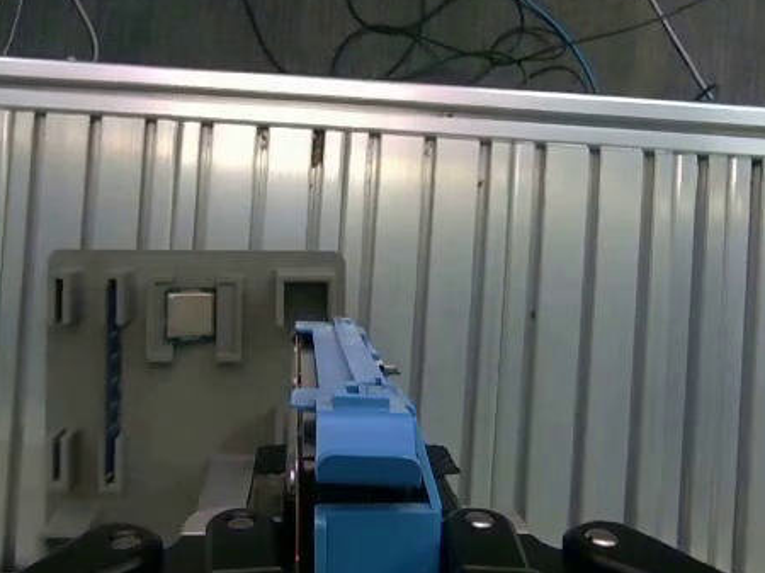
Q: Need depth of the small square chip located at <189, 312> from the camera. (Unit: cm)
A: About 45.9 centimetres.
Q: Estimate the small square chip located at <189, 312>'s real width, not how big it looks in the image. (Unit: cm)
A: About 3.3 centimetres.
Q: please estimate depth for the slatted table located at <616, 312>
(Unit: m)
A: About 0.481 metres.
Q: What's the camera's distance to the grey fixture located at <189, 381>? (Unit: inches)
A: About 18.4 inches.
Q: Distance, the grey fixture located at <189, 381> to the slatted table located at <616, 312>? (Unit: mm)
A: About 306 millimetres.
